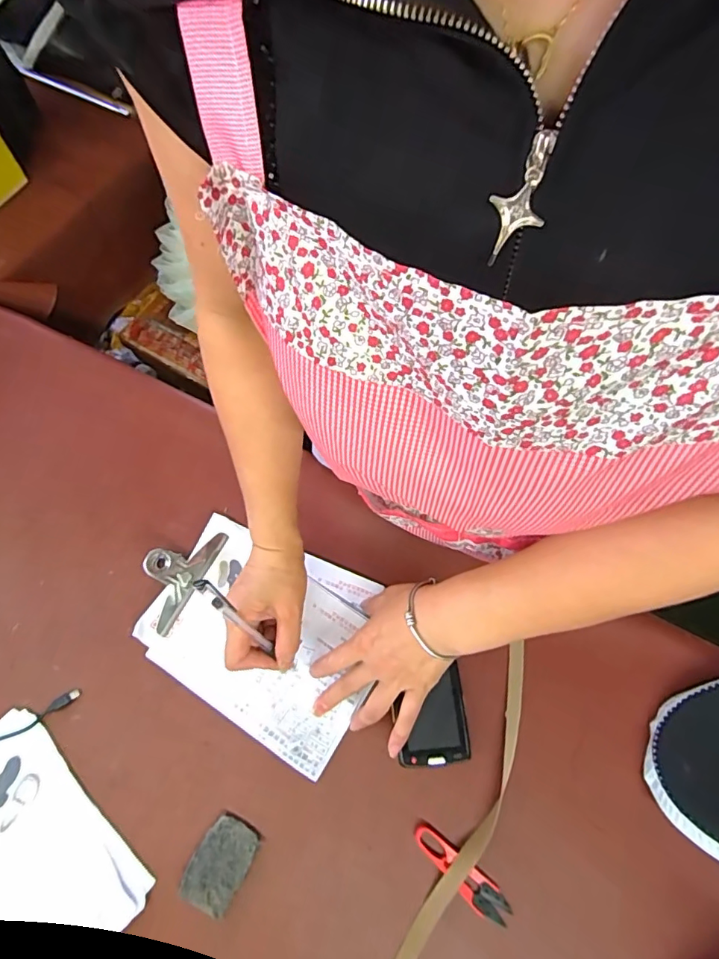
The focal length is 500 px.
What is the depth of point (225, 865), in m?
0.43
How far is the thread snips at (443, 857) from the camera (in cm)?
44.7
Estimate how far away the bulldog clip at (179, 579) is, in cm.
52.5
